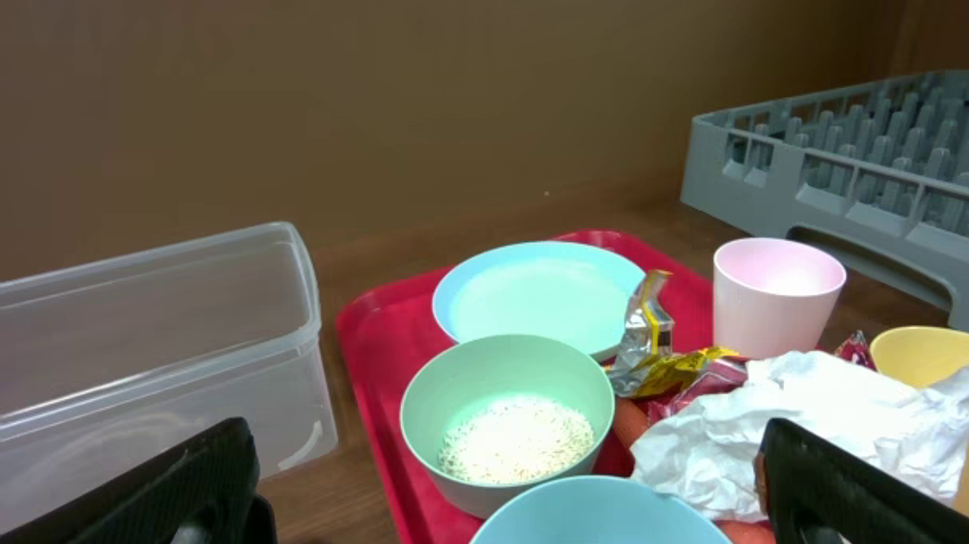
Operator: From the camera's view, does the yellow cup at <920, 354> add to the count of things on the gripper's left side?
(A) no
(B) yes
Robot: (A) no
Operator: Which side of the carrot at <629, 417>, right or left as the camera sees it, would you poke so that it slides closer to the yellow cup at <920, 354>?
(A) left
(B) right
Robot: (A) left
